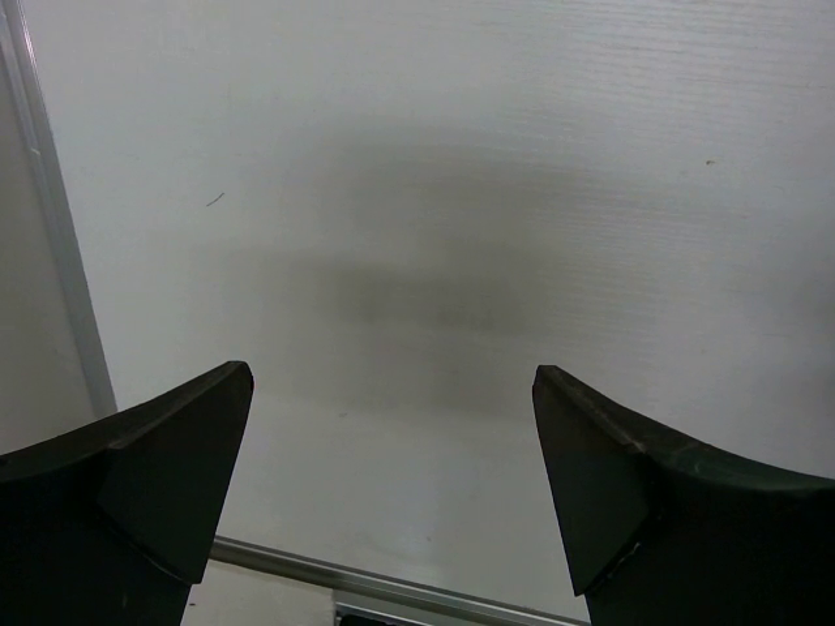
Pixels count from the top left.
The gap from the gripper tips to the rail located at [59, 248] is around 9.6 in.
